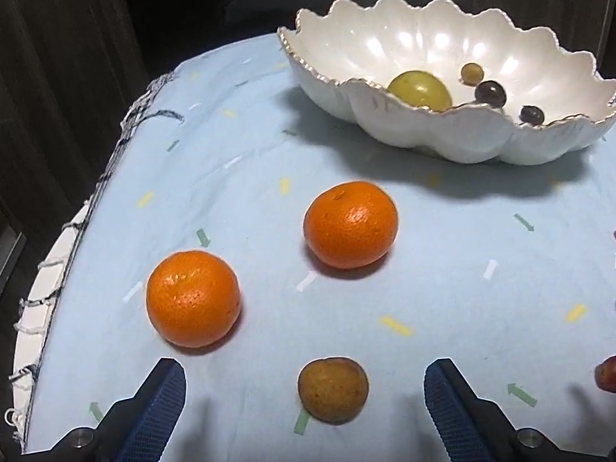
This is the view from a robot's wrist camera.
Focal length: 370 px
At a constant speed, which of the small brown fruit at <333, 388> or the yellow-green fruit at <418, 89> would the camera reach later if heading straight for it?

The yellow-green fruit.

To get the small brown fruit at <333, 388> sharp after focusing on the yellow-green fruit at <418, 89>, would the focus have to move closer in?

Yes.

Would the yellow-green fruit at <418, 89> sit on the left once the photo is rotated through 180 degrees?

Yes.

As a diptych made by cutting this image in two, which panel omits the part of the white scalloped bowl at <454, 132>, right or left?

Left.

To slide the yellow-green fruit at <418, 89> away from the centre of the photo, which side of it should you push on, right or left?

Left.

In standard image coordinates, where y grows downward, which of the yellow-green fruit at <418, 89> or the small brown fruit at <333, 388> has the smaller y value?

The yellow-green fruit.

